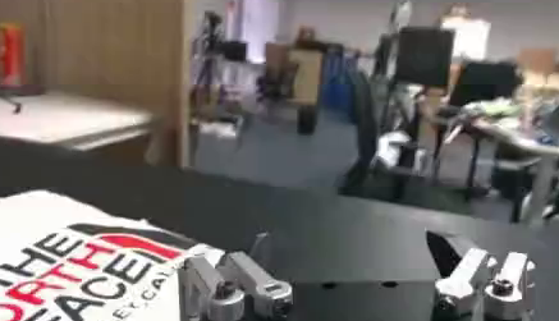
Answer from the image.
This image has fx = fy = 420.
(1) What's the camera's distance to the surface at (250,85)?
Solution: Roughly 7.591m.
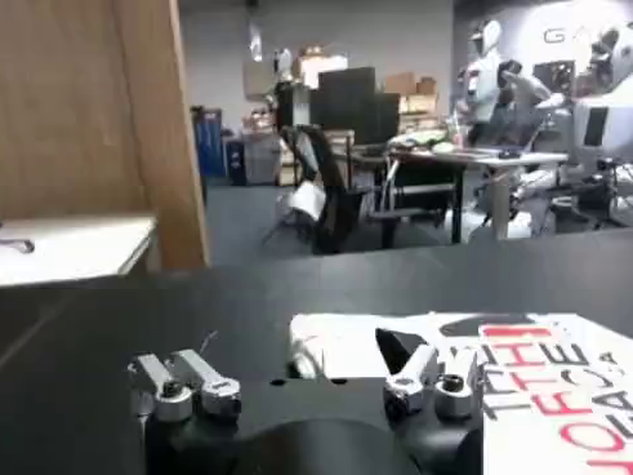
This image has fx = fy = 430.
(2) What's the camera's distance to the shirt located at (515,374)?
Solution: Roughly 0.347m.
